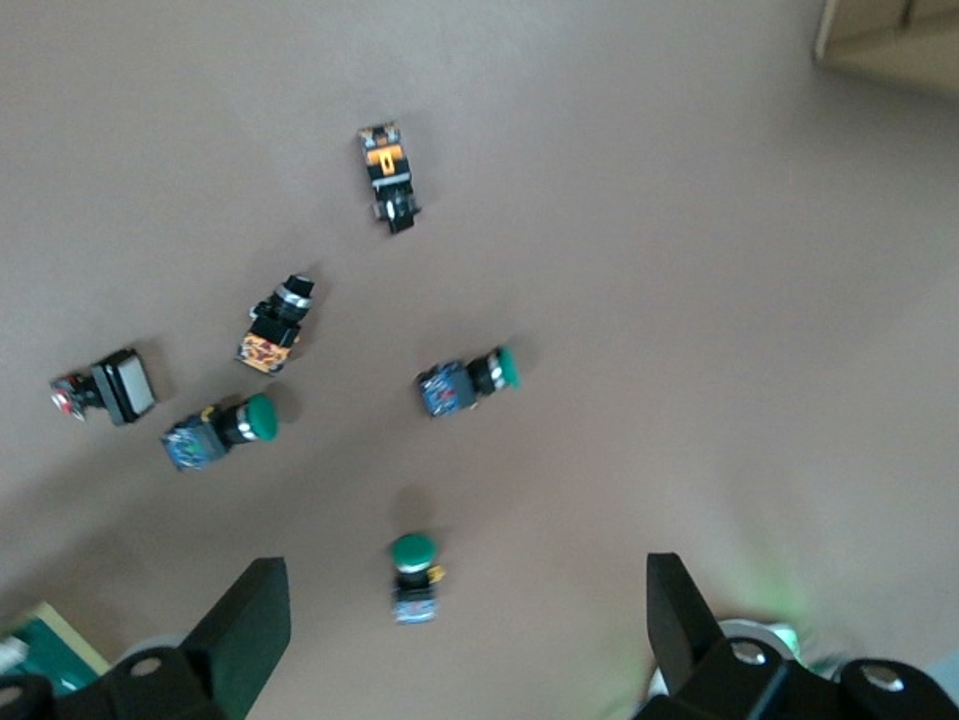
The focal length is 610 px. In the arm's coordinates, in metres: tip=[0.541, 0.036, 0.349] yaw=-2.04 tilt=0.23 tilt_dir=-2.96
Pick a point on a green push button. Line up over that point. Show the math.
Green push button: at (412, 564)
Going straight down, the gripper lands at: (430, 292)
Offset right in the image ≈ -0.028 m
Offset up in the image ≈ -0.235 m
Image right, in the arm's axes = (cos(yaw), sin(yaw)) = (cos(-2.04), sin(-2.04)) = (-0.452, -0.892)
Image up, in the arm's axes = (-sin(yaw), cos(yaw)) = (0.892, -0.452)
Move = offset right × image right + offset up × image up = -0.028 × (-0.452, -0.892) + (-0.235) × (0.892, -0.452) = (-0.197, 0.131) m
Target = tip + move = (0.541, 0.036) + (-0.197, 0.131) = (0.344, 0.167) m
Length of the move = √((-0.197)² + 0.131²) = 0.237 m
Lined up before the move (within 0.02 m)? 0.237 ≥ 0.02, so no
